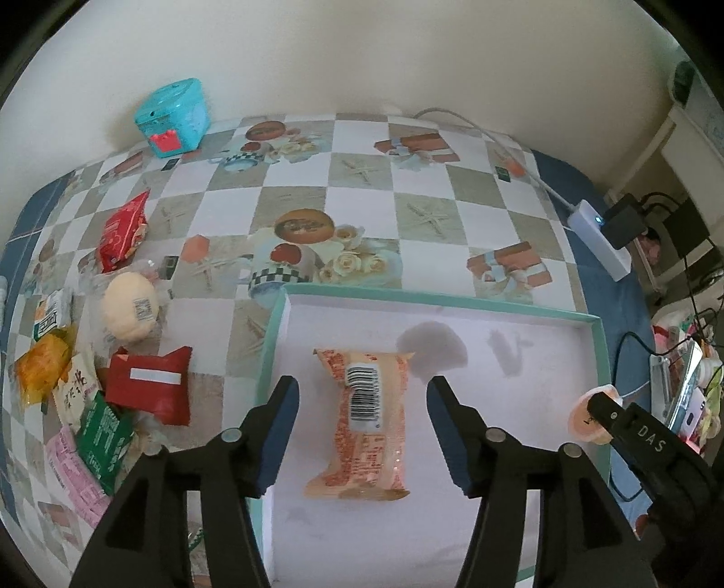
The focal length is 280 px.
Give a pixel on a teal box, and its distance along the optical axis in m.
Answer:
[174,117], 0.209 m

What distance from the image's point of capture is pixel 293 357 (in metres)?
0.193

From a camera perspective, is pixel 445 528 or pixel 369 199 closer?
pixel 445 528

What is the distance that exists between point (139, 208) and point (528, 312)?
35.6cm

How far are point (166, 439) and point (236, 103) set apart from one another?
0.406 meters

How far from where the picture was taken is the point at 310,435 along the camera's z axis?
17.5 centimetres

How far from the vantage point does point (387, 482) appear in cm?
13.8

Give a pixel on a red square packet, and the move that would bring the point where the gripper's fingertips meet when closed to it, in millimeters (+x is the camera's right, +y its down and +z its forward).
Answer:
(151, 384), offset (-148, 17, 20)

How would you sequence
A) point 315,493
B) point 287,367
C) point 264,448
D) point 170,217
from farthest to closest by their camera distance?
1. point 170,217
2. point 287,367
3. point 315,493
4. point 264,448

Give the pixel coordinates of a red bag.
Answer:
(121, 230)

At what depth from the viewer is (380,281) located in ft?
0.731

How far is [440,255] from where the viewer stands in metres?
0.237

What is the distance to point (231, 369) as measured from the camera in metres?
0.187

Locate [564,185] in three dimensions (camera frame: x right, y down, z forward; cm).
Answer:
(32.3, -19.9, 31.9)

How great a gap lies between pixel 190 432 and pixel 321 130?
1.138 feet

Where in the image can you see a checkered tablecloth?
(362, 190)

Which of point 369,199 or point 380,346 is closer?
point 380,346

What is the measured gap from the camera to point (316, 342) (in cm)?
19.7

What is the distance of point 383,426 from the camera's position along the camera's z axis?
143mm

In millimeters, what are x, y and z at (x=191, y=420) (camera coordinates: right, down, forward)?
(-127, 82, 170)

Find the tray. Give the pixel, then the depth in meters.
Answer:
(452,300), 0.196 meters

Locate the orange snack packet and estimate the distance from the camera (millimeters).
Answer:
(362, 421), 141 millimeters

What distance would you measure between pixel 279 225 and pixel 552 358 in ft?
0.916
